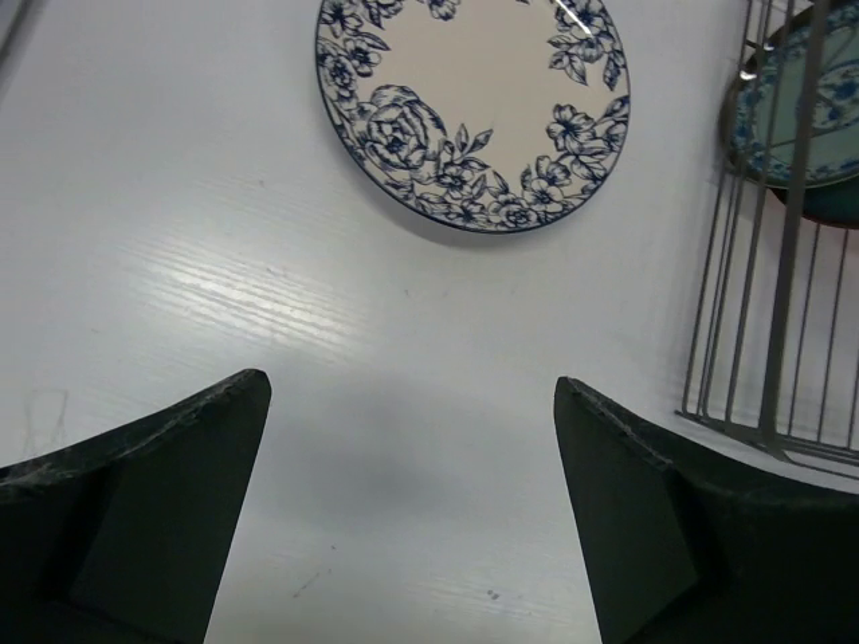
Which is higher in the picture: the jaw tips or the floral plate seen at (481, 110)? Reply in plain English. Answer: The floral plate seen at (481, 110) is higher in the picture.
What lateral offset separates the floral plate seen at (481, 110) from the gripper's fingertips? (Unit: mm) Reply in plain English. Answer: Seen from the wrist camera, the floral plate seen at (481, 110) is offset from the fingertips by 38 mm to the right.
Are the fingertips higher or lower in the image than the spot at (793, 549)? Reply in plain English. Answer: The fingertips are higher in the image.
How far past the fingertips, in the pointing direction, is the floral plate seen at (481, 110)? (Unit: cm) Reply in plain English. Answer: Along where the gripper points, the separation between its tips and the floral plate seen at (481, 110) is 25.5 cm.
